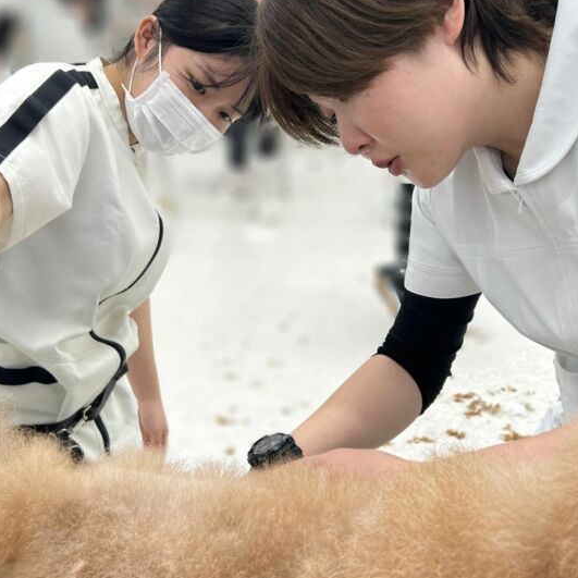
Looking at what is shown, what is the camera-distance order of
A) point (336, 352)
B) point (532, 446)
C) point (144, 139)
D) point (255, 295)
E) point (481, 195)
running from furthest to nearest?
point (255, 295)
point (336, 352)
point (144, 139)
point (481, 195)
point (532, 446)

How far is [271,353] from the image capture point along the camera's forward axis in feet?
7.92

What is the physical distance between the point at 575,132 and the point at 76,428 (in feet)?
2.32

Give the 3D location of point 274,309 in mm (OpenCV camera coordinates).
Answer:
(-53, 77, 2767)

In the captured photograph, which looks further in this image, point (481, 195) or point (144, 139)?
point (144, 139)

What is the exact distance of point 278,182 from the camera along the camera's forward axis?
13.6 feet

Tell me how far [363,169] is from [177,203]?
1.10m

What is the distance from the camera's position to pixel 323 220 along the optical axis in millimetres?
3726

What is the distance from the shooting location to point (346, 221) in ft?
12.0

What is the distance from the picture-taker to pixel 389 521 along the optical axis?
0.41m

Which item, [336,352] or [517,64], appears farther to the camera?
[336,352]

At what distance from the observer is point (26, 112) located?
77cm

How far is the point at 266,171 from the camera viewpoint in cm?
422

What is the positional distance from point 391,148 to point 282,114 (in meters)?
0.13

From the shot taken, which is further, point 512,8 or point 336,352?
point 336,352

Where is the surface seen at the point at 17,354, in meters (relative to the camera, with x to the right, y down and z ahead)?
(-0.33, 0.08, 0.92)

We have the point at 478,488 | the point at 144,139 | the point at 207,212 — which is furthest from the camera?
the point at 207,212

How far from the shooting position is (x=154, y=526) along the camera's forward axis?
1.43 feet

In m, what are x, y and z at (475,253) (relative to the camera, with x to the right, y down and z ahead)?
(0.20, -0.04, 0.79)

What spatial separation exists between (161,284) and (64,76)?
216 cm

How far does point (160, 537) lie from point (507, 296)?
1.58 feet

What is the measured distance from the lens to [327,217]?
149 inches

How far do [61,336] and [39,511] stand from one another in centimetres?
48
